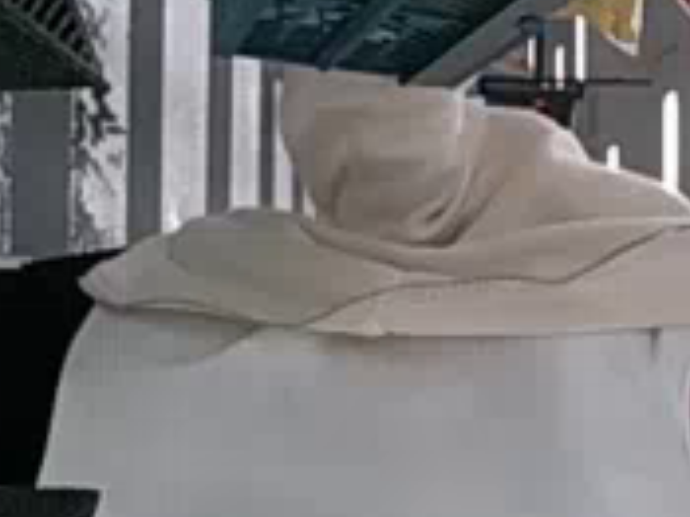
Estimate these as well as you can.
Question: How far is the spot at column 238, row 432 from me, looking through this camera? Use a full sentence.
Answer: The spot at column 238, row 432 has a depth from the camera of 0.6 m.

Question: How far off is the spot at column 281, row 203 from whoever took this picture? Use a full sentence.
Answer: Seen from the camera, the spot at column 281, row 203 lies at a depth of 5.2 m.

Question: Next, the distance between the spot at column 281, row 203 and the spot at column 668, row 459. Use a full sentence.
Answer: The actual distance between the spot at column 281, row 203 and the spot at column 668, row 459 is close to 4.7 m.

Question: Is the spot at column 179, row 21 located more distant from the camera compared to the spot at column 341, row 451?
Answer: yep

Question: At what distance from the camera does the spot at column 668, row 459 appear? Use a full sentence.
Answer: Seen from the camera, the spot at column 668, row 459 lies at a depth of 0.6 m.

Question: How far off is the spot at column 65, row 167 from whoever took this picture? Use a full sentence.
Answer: In camera coordinates, the spot at column 65, row 167 has a depth of 2.4 m.

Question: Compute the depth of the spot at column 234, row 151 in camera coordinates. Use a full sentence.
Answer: In camera coordinates, the spot at column 234, row 151 has a depth of 4.2 m.

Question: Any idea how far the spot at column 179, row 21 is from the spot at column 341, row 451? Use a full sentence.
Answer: The distance from the spot at column 179, row 21 to the spot at column 341, row 451 is 3.0 m.

